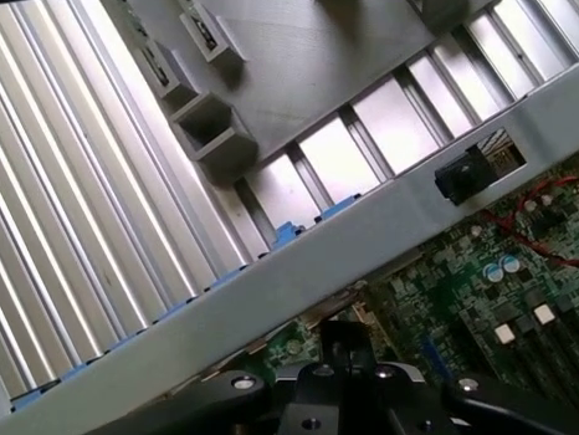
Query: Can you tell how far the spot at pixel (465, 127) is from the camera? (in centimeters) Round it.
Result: Roughly 28 cm.
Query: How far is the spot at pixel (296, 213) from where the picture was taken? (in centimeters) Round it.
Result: Roughly 30 cm.
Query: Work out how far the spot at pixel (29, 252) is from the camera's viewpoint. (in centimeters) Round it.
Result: Roughly 35 cm.
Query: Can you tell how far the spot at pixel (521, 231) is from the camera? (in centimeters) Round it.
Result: Roughly 25 cm.
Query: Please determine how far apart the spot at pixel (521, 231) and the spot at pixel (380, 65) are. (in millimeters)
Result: Roughly 123 mm.
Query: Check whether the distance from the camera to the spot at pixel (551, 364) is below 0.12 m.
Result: No.
